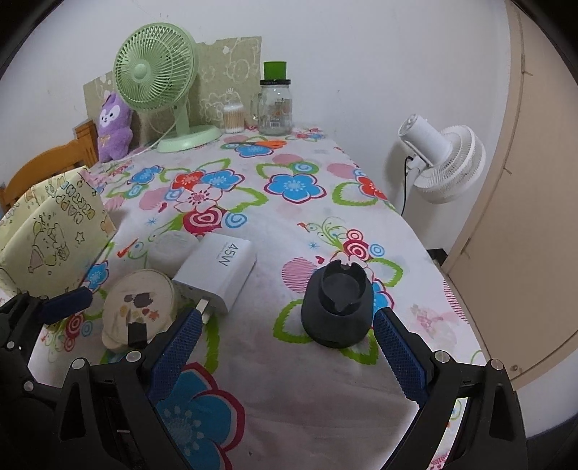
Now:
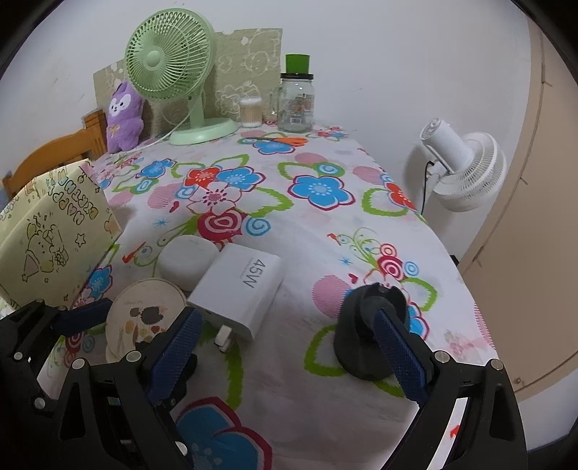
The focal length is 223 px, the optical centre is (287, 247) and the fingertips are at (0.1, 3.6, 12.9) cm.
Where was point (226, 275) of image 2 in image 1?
[204, 257]
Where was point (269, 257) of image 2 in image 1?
[241, 241]
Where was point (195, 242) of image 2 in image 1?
[180, 236]
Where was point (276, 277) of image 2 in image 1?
[248, 259]
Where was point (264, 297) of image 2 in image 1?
[236, 273]
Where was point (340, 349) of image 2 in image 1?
[307, 320]
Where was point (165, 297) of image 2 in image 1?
[154, 284]
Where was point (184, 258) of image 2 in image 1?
[170, 249]
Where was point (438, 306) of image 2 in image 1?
[403, 282]
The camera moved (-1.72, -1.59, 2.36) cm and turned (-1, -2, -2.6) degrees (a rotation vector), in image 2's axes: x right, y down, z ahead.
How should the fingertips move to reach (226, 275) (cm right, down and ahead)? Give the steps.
Same point in image 1: (204, 257)
Lens distortion: small
Corrected for the turn = (204, 257) rotated by (1, 2, 2.6) degrees = (213, 249)
Parallax in y = 249 − 275 = -26 px
Pixels from centre = 249 − 247 = 2 px
Depth = (focal length × move down − pixels from centre × move ahead) ÷ parallax = (223 × (-1.59) − 2 × 2.36) ÷ (-26) = (-354.57 − 4.72) ÷ (-26) = -359.29 ÷ (-26) = 13.8 cm
Right of the camera = (x − centre x) × depth ÷ focal length = (226 − 287) × 13.8 ÷ 223 = -3.8 cm
Down from the camera = (y − centre y) × depth ÷ focal length = (275 − 247) × 13.8 ÷ 223 = 1.7 cm
Offset = (right, down, depth) − fingertips = (-3.8, 1.7, 13.8) − (0.1, 3.6, 12.9) = (-3.9, -1.9, 0.9) cm
Would closing now pinch that exact spot? maybe
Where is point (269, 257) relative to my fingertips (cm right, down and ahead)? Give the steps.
Same point in image 1: (241, 241)
Lens distortion: small
Corrected for the turn = (241, 241) rotated by (1, 2, 2.6) degrees = (249, 235)
Parallax in y = 235 − 257 = -22 px
Pixels from centre = 235 − 247 = -12 px
Depth = (focal length × move down − pixels from centre × move ahead) ÷ parallax = (223 × (-1.59) − (-12) × 2.36) ÷ (-22) = (-354.57 − (-28.32)) ÷ (-22) = -326.25 ÷ (-22) = 14.8 cm
Right of the camera = (x − centre x) × depth ÷ focal length = (269 − 287) × 14.8 ÷ 223 = -1.2 cm
Down from the camera = (y − centre y) × depth ÷ focal length = (257 − 247) × 14.8 ÷ 223 = 0.7 cm
Offset = (right, down, depth) − fingertips = (-1.2, 0.7, 14.8) − (0.1, 3.6, 12.9) = (-1.3, -2.9, 1.9) cm
Would closing now pinch that exact spot? no
